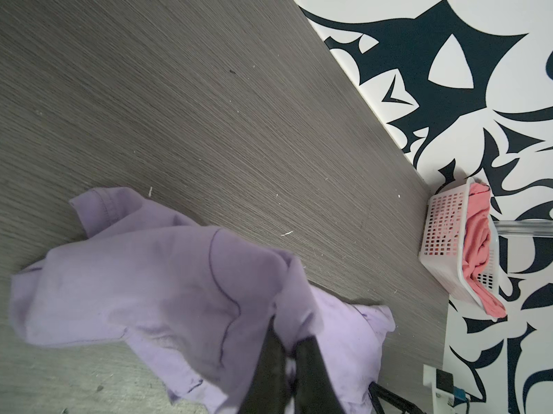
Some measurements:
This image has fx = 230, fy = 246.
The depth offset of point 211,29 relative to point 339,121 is -141 mm.
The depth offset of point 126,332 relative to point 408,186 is -368 mm.
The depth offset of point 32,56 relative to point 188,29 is -75 mm.
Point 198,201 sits 277 mm from the camera.
